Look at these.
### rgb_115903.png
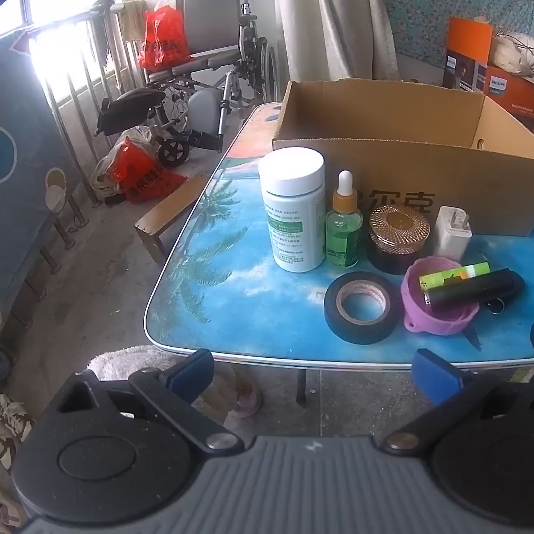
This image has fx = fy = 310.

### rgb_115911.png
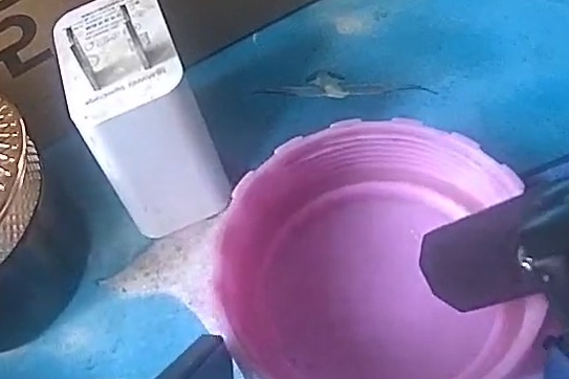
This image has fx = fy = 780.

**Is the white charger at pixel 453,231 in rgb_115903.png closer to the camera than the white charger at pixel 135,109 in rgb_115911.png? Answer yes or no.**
No

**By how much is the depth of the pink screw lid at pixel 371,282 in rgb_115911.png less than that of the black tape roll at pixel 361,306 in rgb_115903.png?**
4.1 inches

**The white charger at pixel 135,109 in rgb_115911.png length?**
2.5 inches

